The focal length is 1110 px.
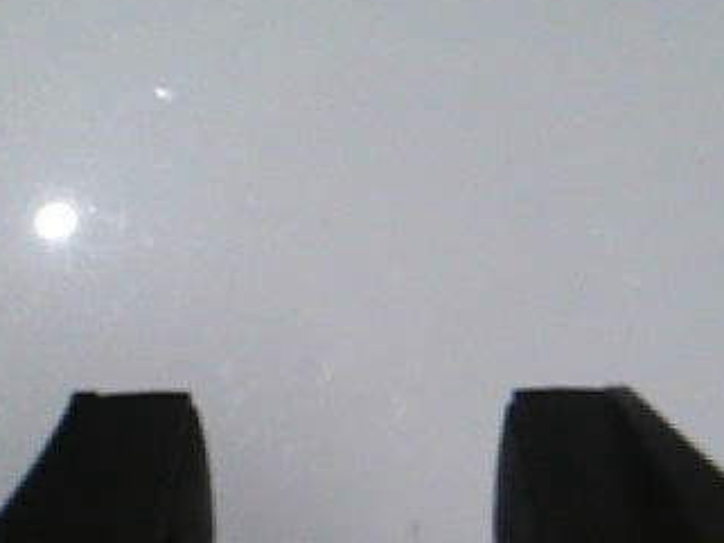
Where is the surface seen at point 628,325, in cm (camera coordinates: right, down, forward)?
(9.2, 1.8, 39.0)

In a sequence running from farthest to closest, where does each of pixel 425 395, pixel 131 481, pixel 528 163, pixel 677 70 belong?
pixel 677 70, pixel 528 163, pixel 425 395, pixel 131 481

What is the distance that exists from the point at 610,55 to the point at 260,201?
0.160m

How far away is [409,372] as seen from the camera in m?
0.373

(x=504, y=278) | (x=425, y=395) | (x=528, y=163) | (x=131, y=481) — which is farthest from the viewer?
(x=528, y=163)

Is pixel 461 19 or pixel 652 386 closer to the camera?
pixel 652 386

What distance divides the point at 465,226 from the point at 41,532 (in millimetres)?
322

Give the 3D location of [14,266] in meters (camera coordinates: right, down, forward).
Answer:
(-0.118, -0.002, 0.377)

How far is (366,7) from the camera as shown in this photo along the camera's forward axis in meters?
0.450

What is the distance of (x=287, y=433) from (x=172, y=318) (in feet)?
0.182

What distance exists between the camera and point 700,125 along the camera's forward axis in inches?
17.25

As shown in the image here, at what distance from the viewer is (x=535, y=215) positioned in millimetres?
409

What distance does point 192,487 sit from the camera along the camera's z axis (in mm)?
106

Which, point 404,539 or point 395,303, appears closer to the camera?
point 404,539

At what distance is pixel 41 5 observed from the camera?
0.433 metres

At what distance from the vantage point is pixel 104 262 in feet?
1.249

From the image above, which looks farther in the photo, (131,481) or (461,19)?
(461,19)

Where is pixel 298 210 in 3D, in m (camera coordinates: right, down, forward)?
(-0.023, -0.022, 0.400)

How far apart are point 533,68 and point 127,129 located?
0.535 ft

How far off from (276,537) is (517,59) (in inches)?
8.41

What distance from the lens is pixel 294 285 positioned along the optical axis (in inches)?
15.15

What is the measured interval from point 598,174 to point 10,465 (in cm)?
23.2

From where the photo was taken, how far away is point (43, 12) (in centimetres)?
43.2
